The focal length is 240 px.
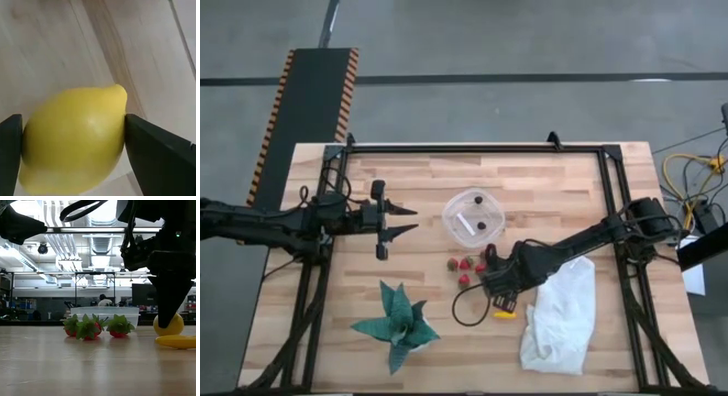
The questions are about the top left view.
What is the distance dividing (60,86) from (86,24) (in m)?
0.036

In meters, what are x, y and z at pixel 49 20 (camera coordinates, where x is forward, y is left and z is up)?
(0.117, 0.025, 0.040)

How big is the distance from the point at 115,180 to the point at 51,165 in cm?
6.1

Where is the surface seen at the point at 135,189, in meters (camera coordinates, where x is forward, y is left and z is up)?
(0.149, -0.021, -0.055)

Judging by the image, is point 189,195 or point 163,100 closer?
point 189,195

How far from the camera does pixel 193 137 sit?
0.151m

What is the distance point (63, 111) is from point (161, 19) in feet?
0.249

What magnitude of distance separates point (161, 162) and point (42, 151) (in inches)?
1.75

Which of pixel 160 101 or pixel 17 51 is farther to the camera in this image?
pixel 160 101

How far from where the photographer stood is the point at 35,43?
0.385ft

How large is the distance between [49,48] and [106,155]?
60 mm

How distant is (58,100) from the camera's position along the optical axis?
102 mm

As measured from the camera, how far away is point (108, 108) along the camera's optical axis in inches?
4.10

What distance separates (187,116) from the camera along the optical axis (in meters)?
0.147

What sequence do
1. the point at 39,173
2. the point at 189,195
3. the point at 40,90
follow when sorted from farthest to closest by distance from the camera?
the point at 40,90 > the point at 39,173 > the point at 189,195

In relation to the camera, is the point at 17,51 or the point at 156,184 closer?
the point at 156,184

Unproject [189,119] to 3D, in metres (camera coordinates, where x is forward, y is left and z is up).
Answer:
(0.148, -0.052, -0.012)

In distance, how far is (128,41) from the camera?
13.0 centimetres

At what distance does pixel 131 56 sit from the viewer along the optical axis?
0.132 m

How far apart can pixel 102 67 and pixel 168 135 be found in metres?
0.054

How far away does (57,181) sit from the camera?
98mm

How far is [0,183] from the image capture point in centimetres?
7.0

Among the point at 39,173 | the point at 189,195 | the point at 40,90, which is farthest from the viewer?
the point at 40,90
